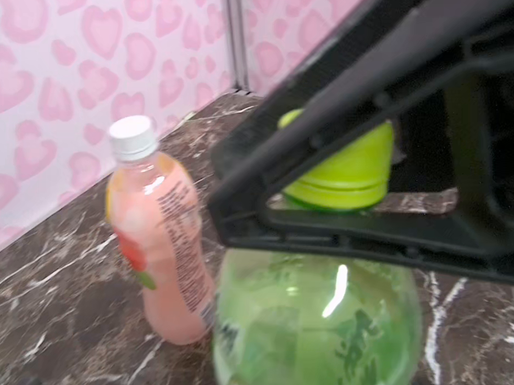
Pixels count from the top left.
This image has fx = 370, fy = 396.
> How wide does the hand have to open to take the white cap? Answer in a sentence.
The real width of the white cap is roughly 3.0 cm.
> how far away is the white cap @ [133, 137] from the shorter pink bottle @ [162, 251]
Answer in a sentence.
The distance separating the shorter pink bottle and the white cap is roughly 8.4 cm.
